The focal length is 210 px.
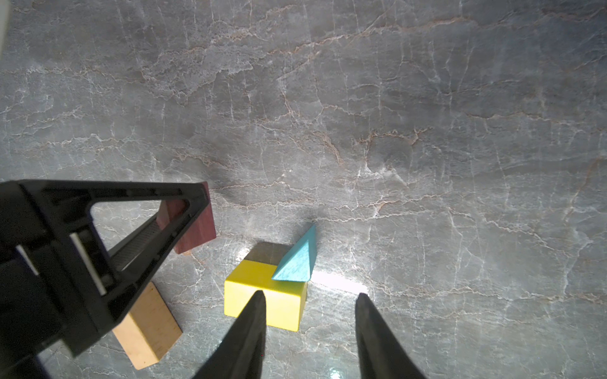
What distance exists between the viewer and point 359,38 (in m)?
0.145

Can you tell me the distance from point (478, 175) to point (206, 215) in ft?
0.632

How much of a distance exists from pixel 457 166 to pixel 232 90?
17.3 centimetres

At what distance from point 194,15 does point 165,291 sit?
0.232m

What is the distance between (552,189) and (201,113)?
0.842ft

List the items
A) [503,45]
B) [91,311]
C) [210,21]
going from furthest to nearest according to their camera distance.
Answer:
[210,21]
[503,45]
[91,311]

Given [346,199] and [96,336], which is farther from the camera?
[346,199]

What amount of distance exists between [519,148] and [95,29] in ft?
1.099

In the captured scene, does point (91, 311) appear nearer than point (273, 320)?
Yes

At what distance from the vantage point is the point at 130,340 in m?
0.190

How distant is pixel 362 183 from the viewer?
0.161m

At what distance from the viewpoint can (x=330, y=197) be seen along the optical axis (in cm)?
16.7

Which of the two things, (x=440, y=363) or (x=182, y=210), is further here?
(x=440, y=363)

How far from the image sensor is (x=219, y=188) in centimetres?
18.2

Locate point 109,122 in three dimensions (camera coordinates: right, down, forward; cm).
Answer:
(-17.7, -5.1, 19.1)

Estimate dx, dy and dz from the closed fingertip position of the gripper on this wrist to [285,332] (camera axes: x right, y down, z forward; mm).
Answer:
(-21, 76, 100)

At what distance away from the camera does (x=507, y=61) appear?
133 mm

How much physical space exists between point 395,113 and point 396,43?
4.2cm

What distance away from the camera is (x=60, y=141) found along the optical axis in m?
0.204

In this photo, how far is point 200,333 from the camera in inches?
8.39

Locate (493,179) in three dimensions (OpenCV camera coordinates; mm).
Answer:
(127, -3, 145)

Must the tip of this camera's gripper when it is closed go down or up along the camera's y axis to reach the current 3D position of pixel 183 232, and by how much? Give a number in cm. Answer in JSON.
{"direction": "up", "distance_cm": 2.2}

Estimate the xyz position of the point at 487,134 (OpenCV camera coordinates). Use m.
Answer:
(0.120, -0.031, 0.142)

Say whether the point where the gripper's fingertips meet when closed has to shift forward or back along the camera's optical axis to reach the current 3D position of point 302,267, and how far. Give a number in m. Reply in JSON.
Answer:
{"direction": "forward", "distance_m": 0.053}

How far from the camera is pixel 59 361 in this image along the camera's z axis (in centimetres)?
25.8

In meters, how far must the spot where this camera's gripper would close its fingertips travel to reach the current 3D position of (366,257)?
0.089

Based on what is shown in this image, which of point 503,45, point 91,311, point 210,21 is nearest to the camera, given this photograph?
point 91,311
